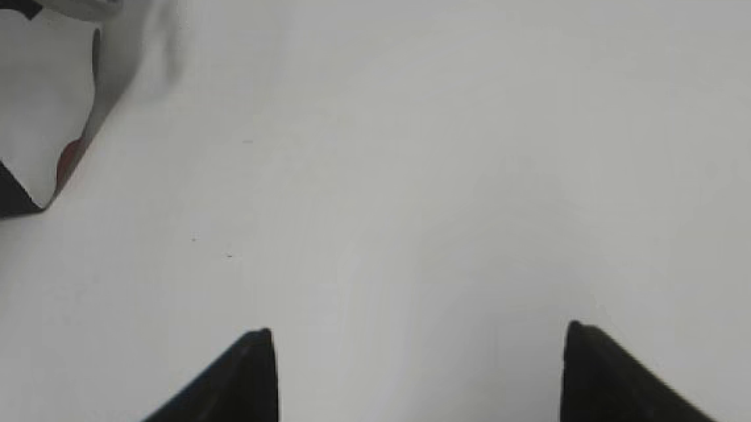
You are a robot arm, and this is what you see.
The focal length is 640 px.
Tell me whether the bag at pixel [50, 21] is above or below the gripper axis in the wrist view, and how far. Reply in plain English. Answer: According to the wrist camera, the bag at pixel [50, 21] sits relative to the claw's center line at 2.8 centimetres up.
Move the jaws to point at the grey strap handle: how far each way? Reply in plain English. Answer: Relative to where the gripper currently aims, the grey strap handle lies 20.0 centimetres left and 3.8 centimetres up.
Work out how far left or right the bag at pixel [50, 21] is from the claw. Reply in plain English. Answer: The lateral offset of the bag at pixel [50, 21] from the gripper fingertips is 22.2 centimetres left.
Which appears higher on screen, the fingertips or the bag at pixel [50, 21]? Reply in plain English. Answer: In the image, the bag at pixel [50, 21] appears higher than the fingertips.
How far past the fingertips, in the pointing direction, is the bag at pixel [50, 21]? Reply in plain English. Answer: The fingertips would draw level with the bag at pixel [50, 21] after a forward move of 33.1 centimetres.
